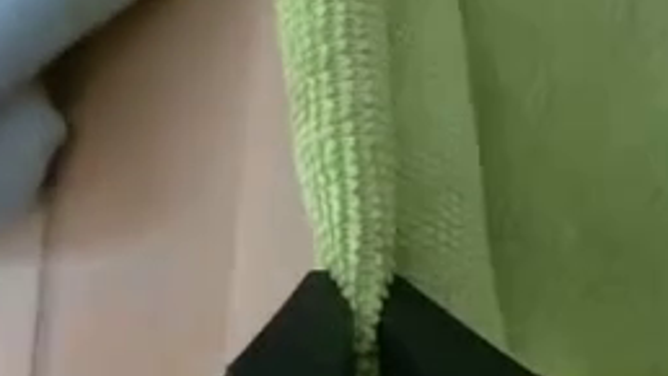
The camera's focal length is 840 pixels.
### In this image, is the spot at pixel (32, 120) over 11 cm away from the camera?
yes

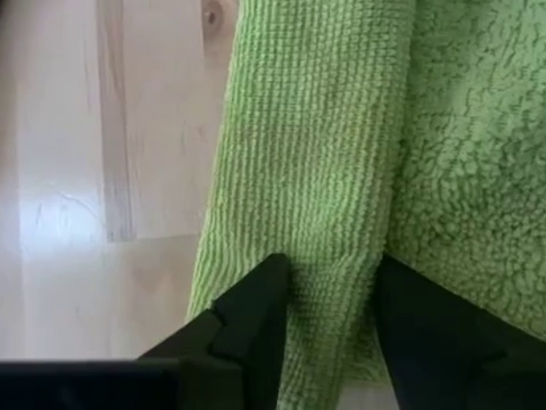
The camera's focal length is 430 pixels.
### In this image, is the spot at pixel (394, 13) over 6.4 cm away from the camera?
yes

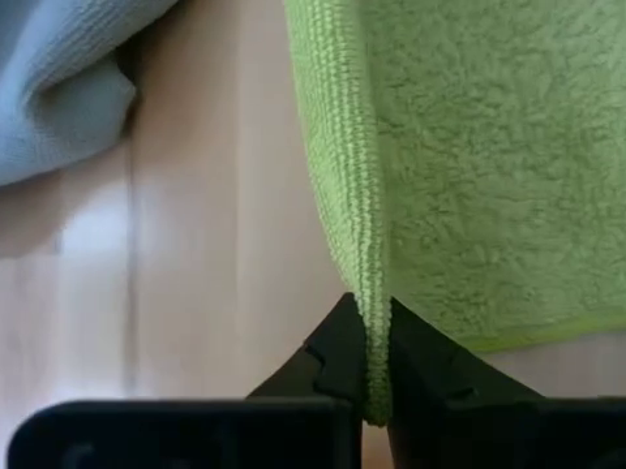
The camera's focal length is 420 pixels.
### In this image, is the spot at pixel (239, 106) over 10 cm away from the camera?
yes

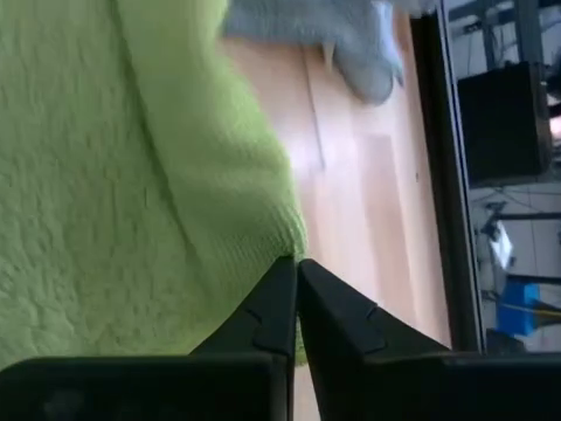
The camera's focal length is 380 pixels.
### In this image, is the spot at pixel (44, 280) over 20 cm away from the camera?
no

